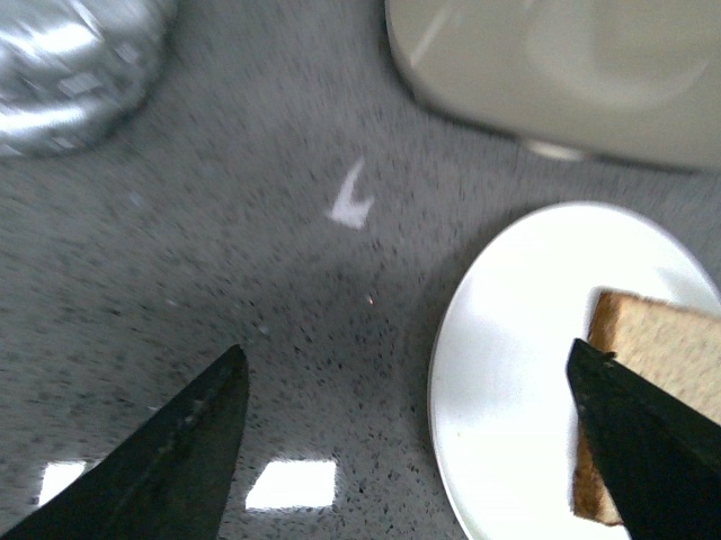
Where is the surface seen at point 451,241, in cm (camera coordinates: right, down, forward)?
(4.8, -1.9, 23.8)

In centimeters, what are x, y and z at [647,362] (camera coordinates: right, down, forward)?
(14.5, 4.4, 22.5)

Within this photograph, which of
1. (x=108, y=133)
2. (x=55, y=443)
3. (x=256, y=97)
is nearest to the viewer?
(x=55, y=443)

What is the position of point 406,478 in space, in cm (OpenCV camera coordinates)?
(2.2, 9.5, 21.0)

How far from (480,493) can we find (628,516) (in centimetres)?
13.7

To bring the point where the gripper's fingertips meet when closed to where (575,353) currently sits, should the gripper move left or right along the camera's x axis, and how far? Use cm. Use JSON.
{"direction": "right", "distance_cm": 3.7}

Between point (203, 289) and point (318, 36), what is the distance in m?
0.148

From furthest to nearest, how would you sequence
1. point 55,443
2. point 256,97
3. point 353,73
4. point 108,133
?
point 353,73, point 256,97, point 108,133, point 55,443

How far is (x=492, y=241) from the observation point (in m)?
0.224

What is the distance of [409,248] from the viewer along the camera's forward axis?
0.231 metres

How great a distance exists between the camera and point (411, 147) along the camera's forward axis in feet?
0.801

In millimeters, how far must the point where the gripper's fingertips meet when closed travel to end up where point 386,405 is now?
121

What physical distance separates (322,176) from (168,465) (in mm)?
173

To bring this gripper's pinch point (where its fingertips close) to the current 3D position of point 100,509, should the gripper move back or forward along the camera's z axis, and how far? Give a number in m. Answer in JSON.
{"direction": "back", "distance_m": 0.040}

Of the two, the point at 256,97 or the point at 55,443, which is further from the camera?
the point at 256,97

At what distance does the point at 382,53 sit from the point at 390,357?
0.549ft

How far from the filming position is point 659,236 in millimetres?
250

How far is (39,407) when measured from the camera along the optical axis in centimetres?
16.8

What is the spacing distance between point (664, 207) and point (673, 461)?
0.260 meters

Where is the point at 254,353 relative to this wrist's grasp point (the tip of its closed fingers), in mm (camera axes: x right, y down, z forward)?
(-58, 16, 101)

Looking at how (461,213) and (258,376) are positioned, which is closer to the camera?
(258,376)

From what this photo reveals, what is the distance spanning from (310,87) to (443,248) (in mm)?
108

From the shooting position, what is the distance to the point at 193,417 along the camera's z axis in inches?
3.07

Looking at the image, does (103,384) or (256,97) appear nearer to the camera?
(103,384)

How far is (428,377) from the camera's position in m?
0.220

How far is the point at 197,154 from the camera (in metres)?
0.202

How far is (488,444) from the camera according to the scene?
210mm
